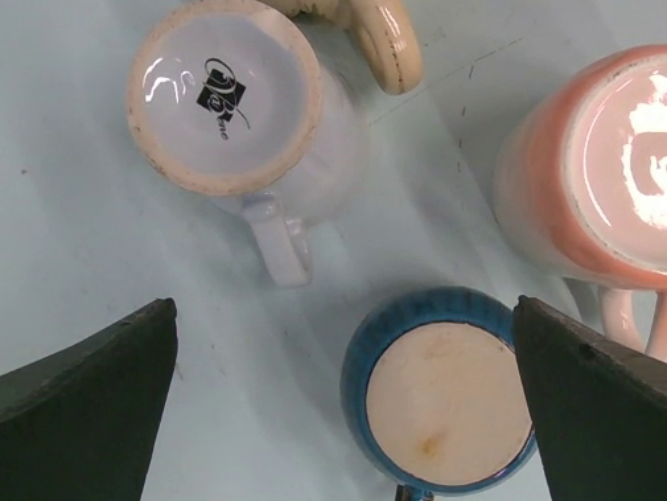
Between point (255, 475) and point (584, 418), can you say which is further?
point (255, 475)

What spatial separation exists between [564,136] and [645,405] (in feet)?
0.393

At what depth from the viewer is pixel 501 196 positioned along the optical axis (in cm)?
24.8

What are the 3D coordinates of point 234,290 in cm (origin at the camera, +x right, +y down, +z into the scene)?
(-4.9, 2.0, 28.4)

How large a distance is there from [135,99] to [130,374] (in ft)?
0.346

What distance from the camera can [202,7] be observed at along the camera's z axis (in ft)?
0.604

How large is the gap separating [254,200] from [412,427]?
10.4cm

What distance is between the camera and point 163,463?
0.953 ft

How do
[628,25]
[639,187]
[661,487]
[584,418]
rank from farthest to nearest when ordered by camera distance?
[628,25] → [639,187] → [584,418] → [661,487]

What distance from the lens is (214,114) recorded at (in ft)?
0.635

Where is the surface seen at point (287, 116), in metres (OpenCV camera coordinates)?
(-0.015, -0.043, 0.185)

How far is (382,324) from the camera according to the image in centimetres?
22.4

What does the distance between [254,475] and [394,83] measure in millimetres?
199

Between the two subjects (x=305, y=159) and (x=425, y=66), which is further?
(x=425, y=66)

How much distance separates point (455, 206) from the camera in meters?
0.272

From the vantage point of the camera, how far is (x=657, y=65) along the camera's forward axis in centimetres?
17.8

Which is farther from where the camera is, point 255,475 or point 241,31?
point 255,475

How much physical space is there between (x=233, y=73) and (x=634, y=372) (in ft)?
0.499

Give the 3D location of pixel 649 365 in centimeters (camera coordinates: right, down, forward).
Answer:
(5.5, 2.0, 9.7)

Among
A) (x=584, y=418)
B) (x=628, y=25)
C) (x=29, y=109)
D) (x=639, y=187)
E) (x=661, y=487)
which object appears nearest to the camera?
(x=661, y=487)

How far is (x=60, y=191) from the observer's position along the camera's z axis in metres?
0.292

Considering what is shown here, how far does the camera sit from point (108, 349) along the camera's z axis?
0.107m

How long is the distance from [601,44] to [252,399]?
24.1 centimetres
